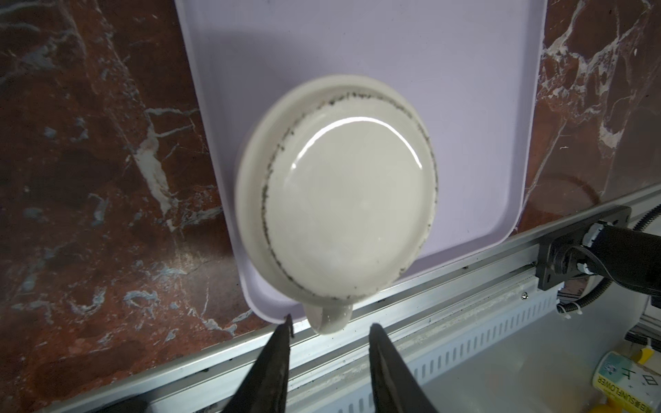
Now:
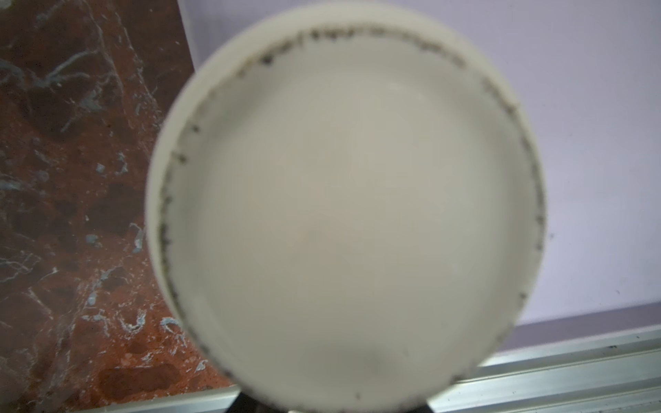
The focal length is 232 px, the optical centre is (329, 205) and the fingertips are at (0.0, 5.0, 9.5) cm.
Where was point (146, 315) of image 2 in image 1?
[106, 292]
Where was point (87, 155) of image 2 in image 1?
[31, 117]
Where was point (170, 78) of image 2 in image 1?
[145, 49]
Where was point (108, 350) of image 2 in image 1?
[51, 340]
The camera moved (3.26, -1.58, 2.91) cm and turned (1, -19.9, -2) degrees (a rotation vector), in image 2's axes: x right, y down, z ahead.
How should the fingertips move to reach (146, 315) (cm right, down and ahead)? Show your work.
In image 1: (106, 292)
Lens distortion: small
Without the rotation = (106, 292) rotated by (-1, 19.9, 2) degrees = (223, 273)
Disparity in x = 223 - 146 = 77 px
Pixels from centre = 223 - 329 = -106 px
Depth = (focal length · move right - pixels from centre · move ahead) / disparity = (232 · 3.26 - (-106) · 2.91) / 77 = (756.32 - (-308.46)) / 77 = 1064.78 / 77 = 13.8 cm
Right of the camera ≈ -10.9 cm
Down from the camera ≈ 6.2 cm
Offset = (right, down, depth) - fingertips = (-10.9, 6.2, 13.8) - (0.0, 5.0, 9.5) = (-10.9, 1.2, 4.3) cm
If I closed now, would that point be between the fingertips? no
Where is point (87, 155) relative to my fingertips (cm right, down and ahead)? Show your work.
In image 1: (31, 117)
Lens distortion: small
Without the rotation = (31, 117) rotated by (-1, 19.9, 2) degrees = (186, 139)
Disparity in x = 186 - 87 = 99 px
Pixels from centre = 186 - 329 = -143 px
Depth = (focal length · move right - pixels from centre · move ahead) / disparity = (232 · 3.26 - (-143) · 2.91) / 99 = (756.32 - (-416.13)) / 99 = 1172.45 / 99 = 11.8 cm
Right of the camera = (x - centre x) · depth / focal length = (87 - 329) · 11.8 / 232 = -12.3 cm
Down from the camera = (y - centre y) · depth / focal length = (155 - 205) · 11.8 / 232 = -2.5 cm
Offset = (right, down, depth) - fingertips = (-12.3, -2.5, 11.8) - (0.0, 5.0, 9.5) = (-12.3, -7.5, 2.3) cm
If I closed now, would that point be between the fingertips? no
